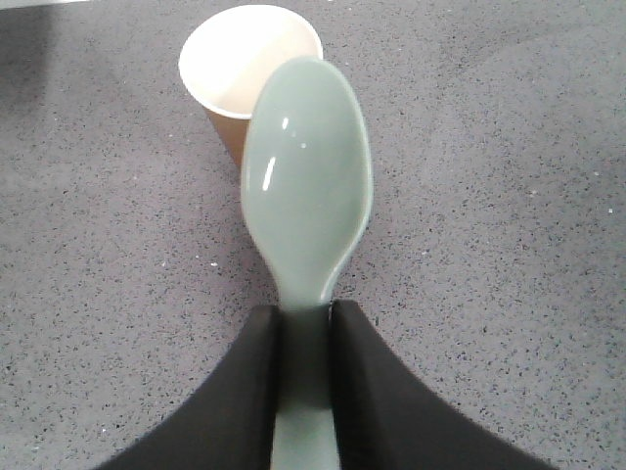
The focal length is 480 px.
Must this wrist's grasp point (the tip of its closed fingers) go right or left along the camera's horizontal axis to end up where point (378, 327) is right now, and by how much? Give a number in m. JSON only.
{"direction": "right", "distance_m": 0.055}

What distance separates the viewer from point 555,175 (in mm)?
397

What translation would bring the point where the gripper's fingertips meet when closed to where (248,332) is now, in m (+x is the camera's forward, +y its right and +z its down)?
(-0.022, -0.011, -0.006)

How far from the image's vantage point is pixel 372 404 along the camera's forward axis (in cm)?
7.4

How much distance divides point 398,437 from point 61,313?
0.372 meters

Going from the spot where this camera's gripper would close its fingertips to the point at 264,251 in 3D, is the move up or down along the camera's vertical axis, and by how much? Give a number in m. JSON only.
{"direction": "up", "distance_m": 0.020}

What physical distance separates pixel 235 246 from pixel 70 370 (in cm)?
14.9

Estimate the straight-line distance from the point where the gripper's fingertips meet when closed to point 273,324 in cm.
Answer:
2.0

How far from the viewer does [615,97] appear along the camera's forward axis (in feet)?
1.396

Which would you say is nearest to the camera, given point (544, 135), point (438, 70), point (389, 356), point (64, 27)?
point (389, 356)

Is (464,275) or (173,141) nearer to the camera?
(464,275)

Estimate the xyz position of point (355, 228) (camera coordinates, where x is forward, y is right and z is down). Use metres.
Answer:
(0.129, 0.014, 0.004)

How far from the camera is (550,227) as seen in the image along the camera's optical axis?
379mm

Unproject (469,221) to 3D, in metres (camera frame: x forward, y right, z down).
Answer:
(0.386, 0.134, 0.006)

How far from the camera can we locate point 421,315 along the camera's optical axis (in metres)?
0.356

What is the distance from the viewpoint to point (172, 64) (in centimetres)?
47.8

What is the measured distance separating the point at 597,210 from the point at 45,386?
43.8 centimetres

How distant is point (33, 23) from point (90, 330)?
0.348 meters

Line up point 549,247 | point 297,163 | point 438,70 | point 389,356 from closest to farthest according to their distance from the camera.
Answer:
point 389,356 → point 297,163 → point 549,247 → point 438,70

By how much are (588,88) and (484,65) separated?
0.091 metres

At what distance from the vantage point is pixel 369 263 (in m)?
0.376

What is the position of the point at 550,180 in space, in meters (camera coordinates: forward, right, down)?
(0.396, 0.202, -0.027)

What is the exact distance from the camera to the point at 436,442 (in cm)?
6.4

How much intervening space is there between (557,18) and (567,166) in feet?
0.552

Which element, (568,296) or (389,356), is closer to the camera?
(389,356)

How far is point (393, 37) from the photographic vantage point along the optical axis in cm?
47.4

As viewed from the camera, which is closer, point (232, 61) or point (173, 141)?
point (232, 61)
